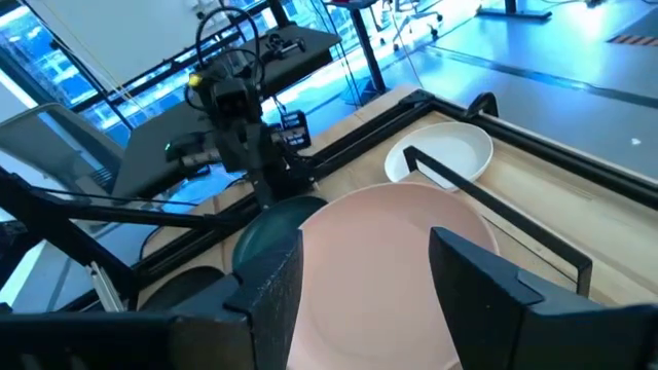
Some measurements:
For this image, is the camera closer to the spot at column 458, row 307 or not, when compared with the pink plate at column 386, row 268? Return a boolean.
True
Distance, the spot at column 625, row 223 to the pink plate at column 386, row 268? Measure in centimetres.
31.8cm
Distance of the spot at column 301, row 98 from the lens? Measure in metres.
3.349m
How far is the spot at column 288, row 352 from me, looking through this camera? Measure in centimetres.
8.8cm
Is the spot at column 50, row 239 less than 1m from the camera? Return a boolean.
True
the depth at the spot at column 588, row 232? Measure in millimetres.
406mm
